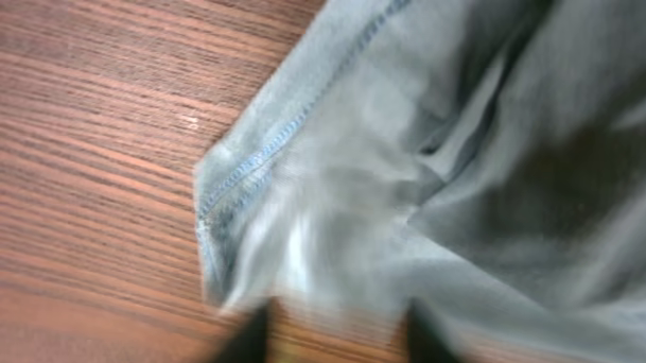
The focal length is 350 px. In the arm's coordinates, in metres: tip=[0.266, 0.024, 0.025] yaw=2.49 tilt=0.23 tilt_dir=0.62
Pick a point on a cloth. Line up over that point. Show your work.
Cloth: at (439, 169)
Going straight down, the gripper lands at: (344, 223)
Gap right in the picture ~ 0.028 m
Gap up in the picture ~ 0.026 m
Picture right, in the arm's axes = (cos(yaw), sin(yaw)) = (cos(2.49), sin(2.49)) = (-0.795, 0.606)
Picture up, in the arm's axes = (-sin(yaw), cos(yaw)) = (-0.606, -0.795)
Move = gap right * picture right + gap up * picture up = 0.028 * (-0.795, 0.606) + 0.026 * (-0.606, -0.795) = (-0.038, -0.004) m
Goal = tip + move = (0.266, 0.024) + (-0.038, -0.004) = (0.228, 0.020) m
Length of the move = sqrt((-0.038)**2 + (-0.004)**2) = 0.038 m
Lined up to begin with (within 0.02 m)? 0.038 >= 0.02, so no
